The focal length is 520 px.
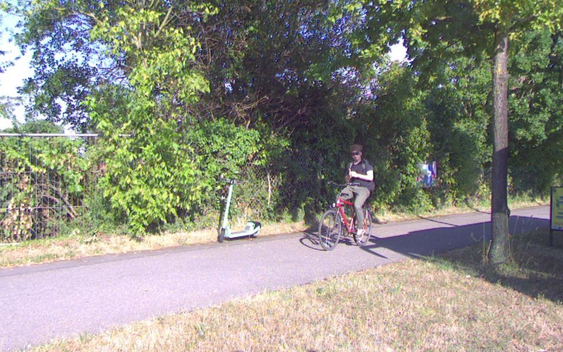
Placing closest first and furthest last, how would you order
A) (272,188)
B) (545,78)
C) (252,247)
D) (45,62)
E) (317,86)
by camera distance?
(252,247)
(45,62)
(272,188)
(317,86)
(545,78)

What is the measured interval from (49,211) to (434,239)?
7.98 meters

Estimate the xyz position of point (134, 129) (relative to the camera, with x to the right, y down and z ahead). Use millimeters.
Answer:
(-2599, -806, 8963)

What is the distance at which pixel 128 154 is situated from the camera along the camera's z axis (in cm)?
890

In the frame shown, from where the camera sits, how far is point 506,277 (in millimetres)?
7353

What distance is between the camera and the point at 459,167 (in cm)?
2045

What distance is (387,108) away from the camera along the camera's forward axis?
1558cm

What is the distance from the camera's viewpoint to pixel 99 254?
7.50m

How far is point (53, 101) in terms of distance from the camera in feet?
34.1

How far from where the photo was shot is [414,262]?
27.8 ft

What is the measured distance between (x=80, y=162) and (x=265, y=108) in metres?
5.64

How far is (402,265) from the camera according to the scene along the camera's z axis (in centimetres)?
815

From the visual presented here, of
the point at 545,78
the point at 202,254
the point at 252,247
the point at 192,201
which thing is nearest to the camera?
the point at 202,254

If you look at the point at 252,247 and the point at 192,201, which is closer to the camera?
the point at 252,247

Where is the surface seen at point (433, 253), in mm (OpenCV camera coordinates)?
(2602, 1305, 9523)

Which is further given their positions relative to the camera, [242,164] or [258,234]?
[242,164]

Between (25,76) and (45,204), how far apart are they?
119 inches

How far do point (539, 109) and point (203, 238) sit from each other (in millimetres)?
9868

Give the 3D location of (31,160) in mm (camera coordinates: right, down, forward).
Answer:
(-4548, -287, 8932)

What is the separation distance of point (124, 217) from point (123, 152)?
1.28 metres

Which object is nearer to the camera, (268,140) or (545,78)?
(268,140)

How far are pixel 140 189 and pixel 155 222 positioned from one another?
1334mm

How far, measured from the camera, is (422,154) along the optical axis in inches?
684
